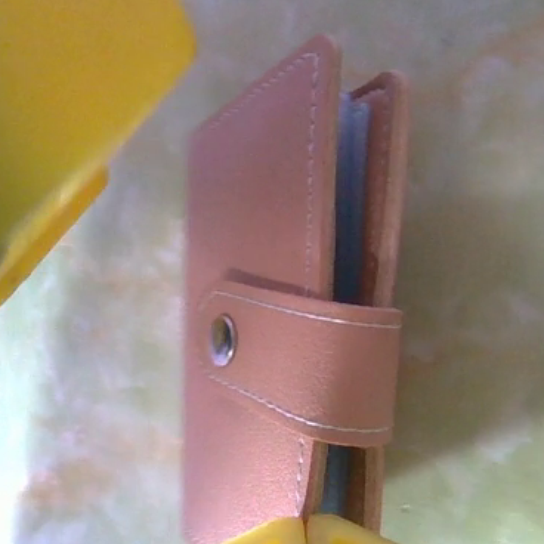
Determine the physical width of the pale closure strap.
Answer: 2.1cm
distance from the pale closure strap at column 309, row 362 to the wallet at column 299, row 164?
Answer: 3.4cm
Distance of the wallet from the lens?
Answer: 9.8cm
